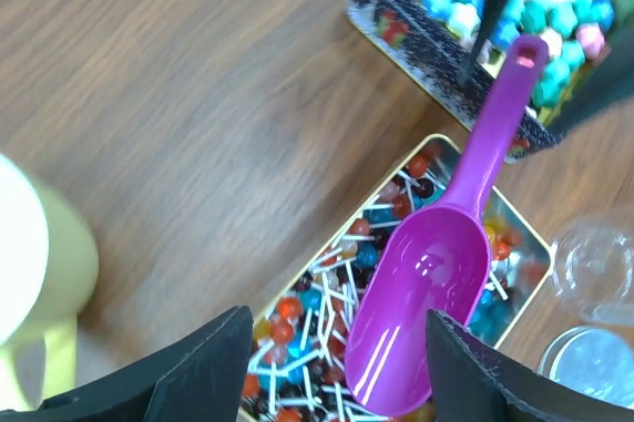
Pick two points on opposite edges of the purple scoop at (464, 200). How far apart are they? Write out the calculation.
True size ≈ 23.0 cm
Opposite edges: (370, 409), (538, 39)
Size in the image = √((538 - 370)² + (409 - 39)²) = 406 px
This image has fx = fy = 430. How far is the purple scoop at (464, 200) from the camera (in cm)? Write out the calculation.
Distance = focal length · true size / size in the image = 430 · 23.0 / 406 = 24.4 cm
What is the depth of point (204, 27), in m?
0.271
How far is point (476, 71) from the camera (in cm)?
26.6
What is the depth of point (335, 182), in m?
0.286
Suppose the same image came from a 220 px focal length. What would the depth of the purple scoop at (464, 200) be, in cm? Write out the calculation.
Distance = focal length · true size / size in the image = 220 · 23.0 / 406 = 12.5 cm
